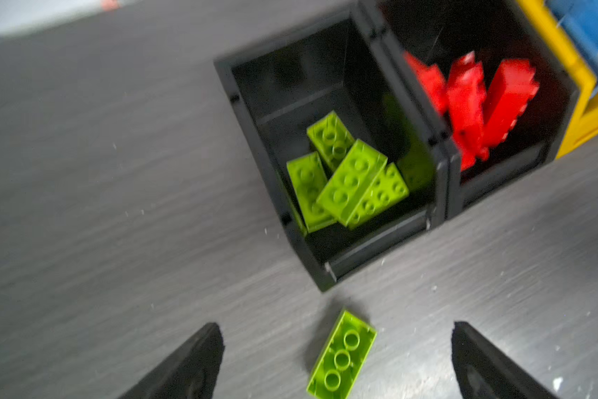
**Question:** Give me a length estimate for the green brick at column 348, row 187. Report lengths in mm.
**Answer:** 63

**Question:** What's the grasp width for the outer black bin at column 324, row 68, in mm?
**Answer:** 114

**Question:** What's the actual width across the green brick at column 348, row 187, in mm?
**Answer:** 32

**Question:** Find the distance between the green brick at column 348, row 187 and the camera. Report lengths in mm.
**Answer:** 196

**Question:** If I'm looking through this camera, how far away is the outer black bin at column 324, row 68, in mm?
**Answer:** 222

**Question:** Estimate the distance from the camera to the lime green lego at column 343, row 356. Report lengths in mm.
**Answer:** 191

